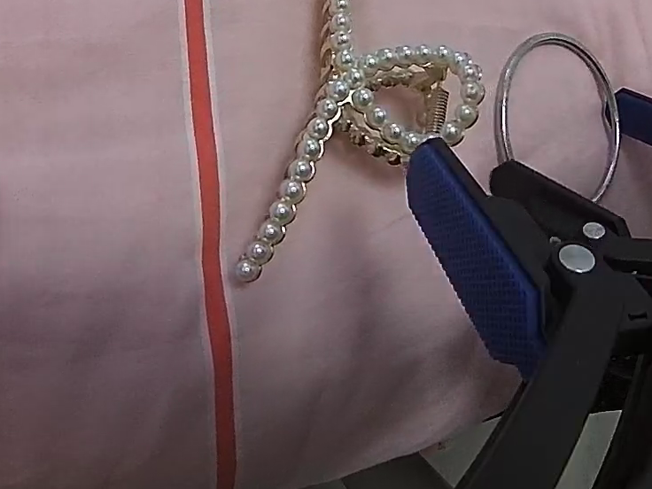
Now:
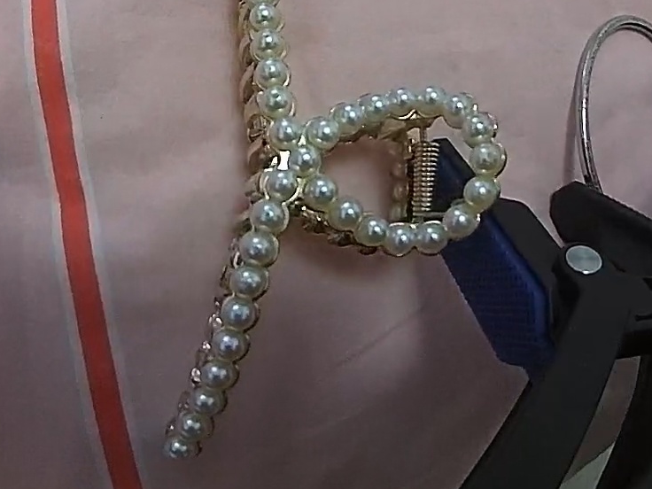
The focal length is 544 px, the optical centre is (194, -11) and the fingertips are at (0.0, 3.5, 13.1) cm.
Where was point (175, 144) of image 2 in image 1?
[272, 65]
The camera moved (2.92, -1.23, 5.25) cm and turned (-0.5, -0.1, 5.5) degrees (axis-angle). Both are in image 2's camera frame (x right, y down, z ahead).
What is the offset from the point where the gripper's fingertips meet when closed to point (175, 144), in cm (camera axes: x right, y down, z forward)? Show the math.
Same point in image 1: (272, 65)
Lens distortion: small
Without the rotation = (272, 65) rotated by (0.5, 0.1, -5.5) degrees = (280, 52)
Parallax in x = 280 - 175 = 105 px
Pixels from centre = 280 - 194 = 86 px
Depth = (focal length × move right - pixels from centre × move ahead) / parallax = (544 × 2.92 - 86 × 5.25) / 105 = (1588.48 - 451.5) / 105 = 1136.98 / 105 = 10.8 cm
Right of the camera = (x - centre x) × depth / focal length = (175 - 194) × 10.8 / 544 = -0.4 cm
Down from the camera = (y - centre y) × depth / focal length = (144 - (-11)) × 10.8 / 544 = 3.1 cm
From the fingertips = (right, down, depth) - fingertips = (-0.4, 3.1, 10.8) - (0.0, 3.5, 13.1) = (-0.4, -0.4, -2.3) cm
Between the fingers? yes
